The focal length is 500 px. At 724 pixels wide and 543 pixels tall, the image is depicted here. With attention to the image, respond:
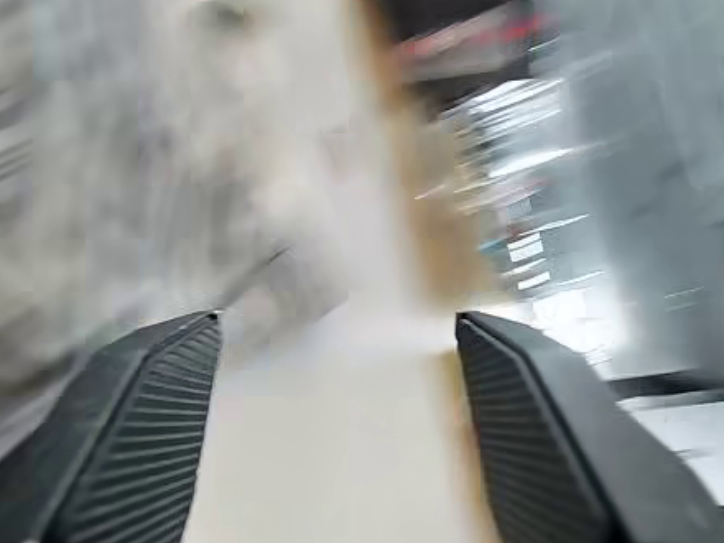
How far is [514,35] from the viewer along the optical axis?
2.528ft

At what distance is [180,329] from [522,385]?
5.4cm

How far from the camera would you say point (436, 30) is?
799 mm

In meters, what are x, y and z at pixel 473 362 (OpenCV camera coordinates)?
(0.020, 0.017, 0.091)

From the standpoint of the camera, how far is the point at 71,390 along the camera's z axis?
65 mm

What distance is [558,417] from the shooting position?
0.06 metres

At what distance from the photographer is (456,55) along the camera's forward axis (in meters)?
0.78

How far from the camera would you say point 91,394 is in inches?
2.52

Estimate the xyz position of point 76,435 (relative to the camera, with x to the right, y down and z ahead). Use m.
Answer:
(-0.034, 0.020, 0.058)

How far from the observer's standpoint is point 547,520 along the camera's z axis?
6.3 centimetres

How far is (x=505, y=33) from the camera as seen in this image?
0.77 meters

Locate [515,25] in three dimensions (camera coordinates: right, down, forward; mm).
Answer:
(227, -363, 768)

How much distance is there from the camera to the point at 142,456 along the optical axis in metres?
0.07
